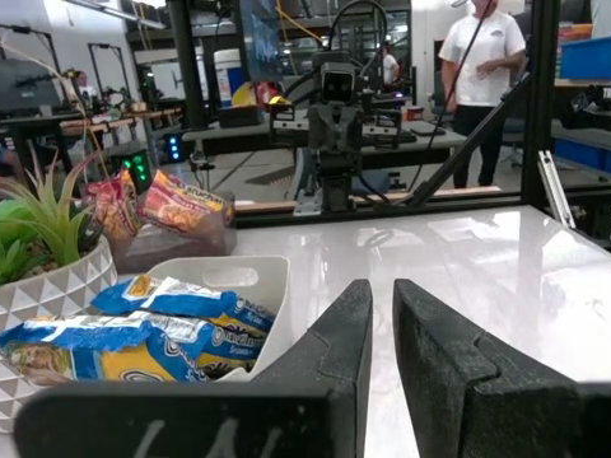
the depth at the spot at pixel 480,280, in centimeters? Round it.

49

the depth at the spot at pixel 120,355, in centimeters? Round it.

23

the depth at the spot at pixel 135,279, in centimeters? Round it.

36

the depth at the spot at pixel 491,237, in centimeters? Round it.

61

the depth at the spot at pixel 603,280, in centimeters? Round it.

44

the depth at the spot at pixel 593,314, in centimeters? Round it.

39

